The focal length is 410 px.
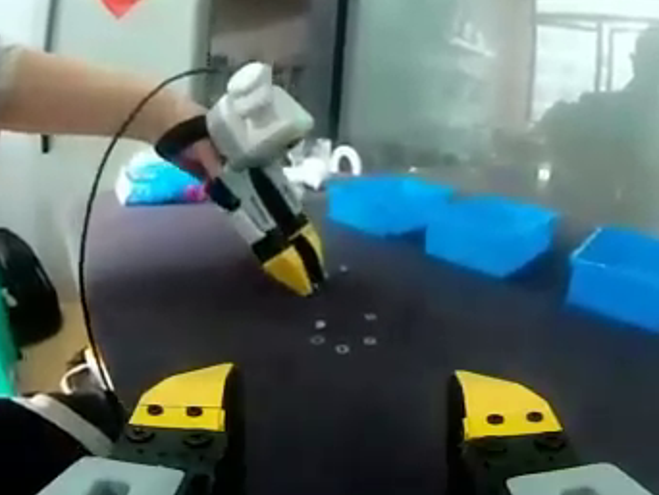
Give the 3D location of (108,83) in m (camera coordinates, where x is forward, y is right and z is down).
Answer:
(0.308, -0.202, -0.139)

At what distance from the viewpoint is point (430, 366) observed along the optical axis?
27.1 cm

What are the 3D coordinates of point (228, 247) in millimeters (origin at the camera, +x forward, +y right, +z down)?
(466, -117, 2)

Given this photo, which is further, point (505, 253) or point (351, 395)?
point (505, 253)

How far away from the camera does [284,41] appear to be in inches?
50.30

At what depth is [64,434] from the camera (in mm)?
307

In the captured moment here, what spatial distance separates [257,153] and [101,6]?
5.291 feet

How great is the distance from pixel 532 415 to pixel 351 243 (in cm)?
42.7

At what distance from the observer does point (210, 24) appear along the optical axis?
5.246 feet

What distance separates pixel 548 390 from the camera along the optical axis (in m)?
0.236

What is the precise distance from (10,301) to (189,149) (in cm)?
141.9

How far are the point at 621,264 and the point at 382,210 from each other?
12.40 inches

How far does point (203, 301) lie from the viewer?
0.342 metres

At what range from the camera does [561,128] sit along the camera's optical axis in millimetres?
617

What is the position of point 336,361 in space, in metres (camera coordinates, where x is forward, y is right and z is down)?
(0.276, 0.004, 0.079)

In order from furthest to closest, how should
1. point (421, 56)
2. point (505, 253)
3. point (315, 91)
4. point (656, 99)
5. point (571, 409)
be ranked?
point (315, 91)
point (421, 56)
point (656, 99)
point (505, 253)
point (571, 409)

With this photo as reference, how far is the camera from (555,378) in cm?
24.5

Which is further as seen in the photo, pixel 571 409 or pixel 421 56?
pixel 421 56

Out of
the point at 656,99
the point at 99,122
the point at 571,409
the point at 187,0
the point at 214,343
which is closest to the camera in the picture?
the point at 571,409

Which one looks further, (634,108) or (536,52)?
(536,52)

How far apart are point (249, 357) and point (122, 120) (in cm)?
23.4

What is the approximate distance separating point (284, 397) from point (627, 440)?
0.211m

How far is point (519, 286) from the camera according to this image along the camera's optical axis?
0.392 metres
